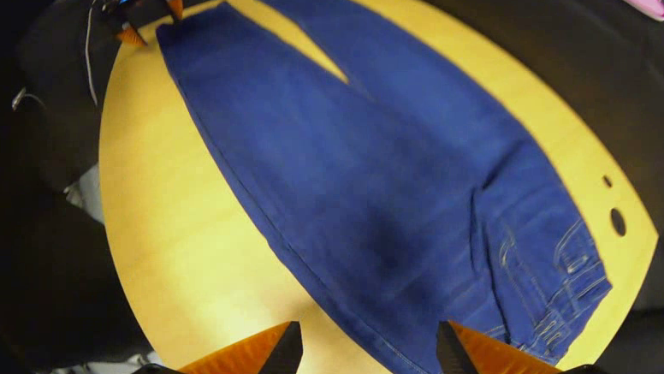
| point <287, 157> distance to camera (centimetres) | 28.3 |
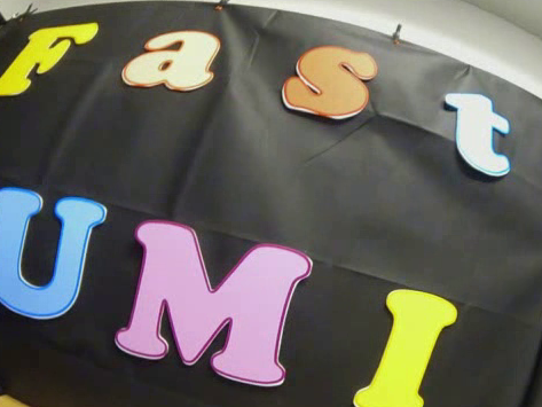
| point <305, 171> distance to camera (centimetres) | 77.6 |
